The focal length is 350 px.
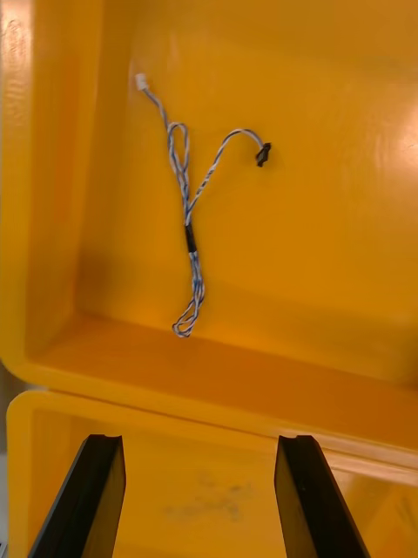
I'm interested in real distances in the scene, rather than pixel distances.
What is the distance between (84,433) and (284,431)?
0.189 meters

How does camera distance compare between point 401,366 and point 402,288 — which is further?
point 401,366

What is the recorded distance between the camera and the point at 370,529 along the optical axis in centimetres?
32.8

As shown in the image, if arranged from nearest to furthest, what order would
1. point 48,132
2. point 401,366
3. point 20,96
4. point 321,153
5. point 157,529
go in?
point 20,96, point 48,132, point 321,153, point 401,366, point 157,529

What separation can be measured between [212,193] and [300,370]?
145 millimetres

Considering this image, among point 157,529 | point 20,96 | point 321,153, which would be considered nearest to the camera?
point 20,96

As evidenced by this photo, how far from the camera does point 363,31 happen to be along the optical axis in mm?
186

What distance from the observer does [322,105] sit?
20.1cm

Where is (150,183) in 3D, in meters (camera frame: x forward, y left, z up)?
(0.224, 0.033, 0.062)

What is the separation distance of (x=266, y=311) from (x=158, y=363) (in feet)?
0.281

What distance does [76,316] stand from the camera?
10.08 inches

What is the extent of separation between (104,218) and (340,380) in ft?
0.685

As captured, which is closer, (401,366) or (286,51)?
(286,51)

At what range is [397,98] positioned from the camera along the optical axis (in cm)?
19.7

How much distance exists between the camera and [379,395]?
252 millimetres

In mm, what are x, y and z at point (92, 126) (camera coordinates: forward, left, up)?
(213, 68, 95)

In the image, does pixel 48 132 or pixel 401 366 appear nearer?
pixel 48 132

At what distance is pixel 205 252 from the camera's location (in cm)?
23.8

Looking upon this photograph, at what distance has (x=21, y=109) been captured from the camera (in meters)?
0.155

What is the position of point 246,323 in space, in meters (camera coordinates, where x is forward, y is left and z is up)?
(0.257, -0.034, -0.034)

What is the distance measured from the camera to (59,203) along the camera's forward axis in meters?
0.205

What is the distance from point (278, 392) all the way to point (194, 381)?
5.7cm

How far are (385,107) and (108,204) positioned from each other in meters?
0.180
